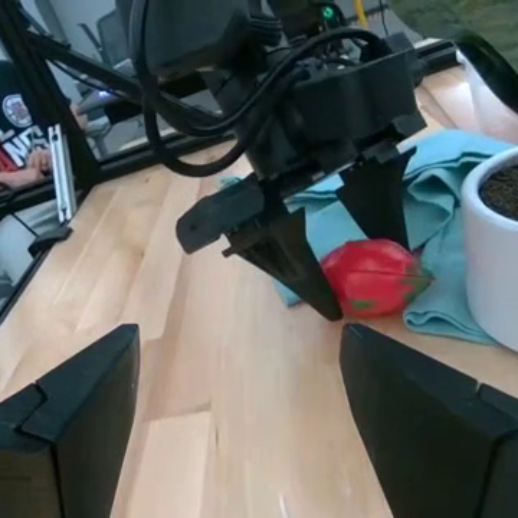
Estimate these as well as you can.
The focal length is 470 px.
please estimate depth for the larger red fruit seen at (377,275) Relative to the camera, the larger red fruit seen at (377,275) sits at a depth of 28.2 cm.
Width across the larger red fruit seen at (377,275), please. Width-wise, the larger red fruit seen at (377,275) comes in at 5.1 cm.
